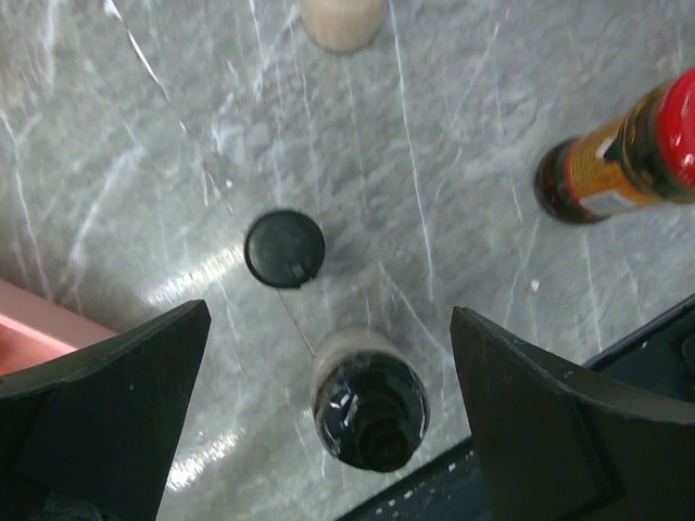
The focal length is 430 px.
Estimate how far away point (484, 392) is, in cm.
11.2
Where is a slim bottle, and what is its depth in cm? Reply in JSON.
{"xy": [633, 163], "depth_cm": 22.5}
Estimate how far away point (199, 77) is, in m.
0.32
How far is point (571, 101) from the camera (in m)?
0.34
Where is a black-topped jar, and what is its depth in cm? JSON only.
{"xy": [367, 395], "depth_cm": 19.7}
